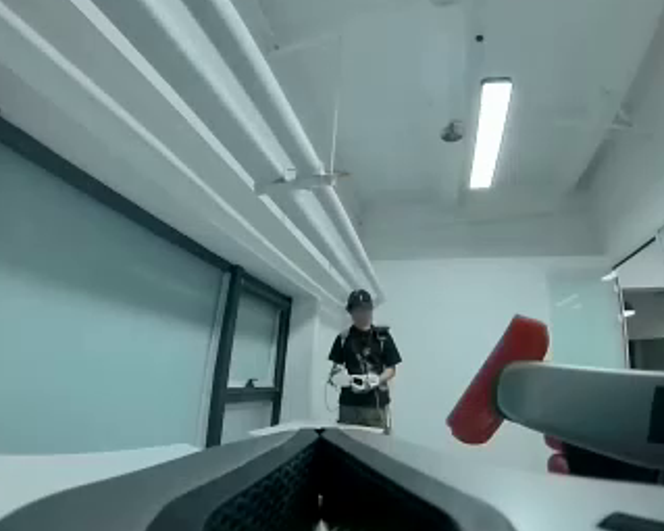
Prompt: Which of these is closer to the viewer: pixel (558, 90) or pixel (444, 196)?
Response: Pixel (558, 90).

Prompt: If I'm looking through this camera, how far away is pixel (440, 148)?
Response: 2.99 metres.

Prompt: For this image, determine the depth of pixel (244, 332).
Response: 2.30 metres.

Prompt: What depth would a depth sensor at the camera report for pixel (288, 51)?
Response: 1.83 metres.

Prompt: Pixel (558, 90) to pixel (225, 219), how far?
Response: 2.86 metres.

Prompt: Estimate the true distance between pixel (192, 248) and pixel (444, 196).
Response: 3.11 metres.

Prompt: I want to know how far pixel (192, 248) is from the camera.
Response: 1.74 metres.

